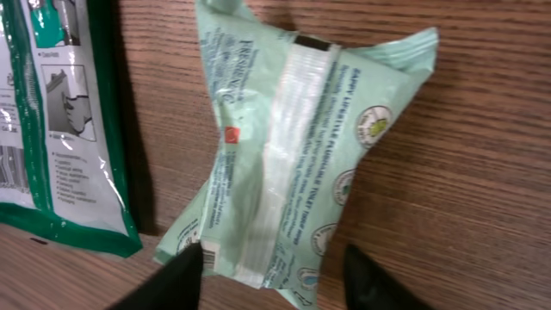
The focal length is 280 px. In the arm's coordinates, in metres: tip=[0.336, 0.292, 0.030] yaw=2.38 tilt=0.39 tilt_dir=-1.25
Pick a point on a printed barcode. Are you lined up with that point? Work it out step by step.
Printed barcode: pixel (14, 181)
Spot straight below the gripper: (273, 254)
Offset right in the picture ≈ -0.198 m
Offset up in the picture ≈ -0.007 m (measured parallel to the ground, though from here the point appears above the landing spot)
Picture right, in the arm's axes = (cos(yaw), sin(yaw)) = (cos(2.38), sin(2.38)) = (-0.724, 0.690)
Picture up, in the arm's axes = (-sin(yaw), cos(yaw)) = (-0.690, -0.724)
Move = offset right × picture right + offset up × picture up = -0.198 × (-0.724, 0.690) + (-0.007) × (-0.690, -0.724) = (0.148, -0.132) m
Target = tip + move = (0.336, 0.292) + (0.148, -0.132) = (0.484, 0.160) m
Length of the move = √(0.148² + (-0.132)²) = 0.198 m
Lined up (within 0.02 m)? 0.198 ≥ 0.02, so no
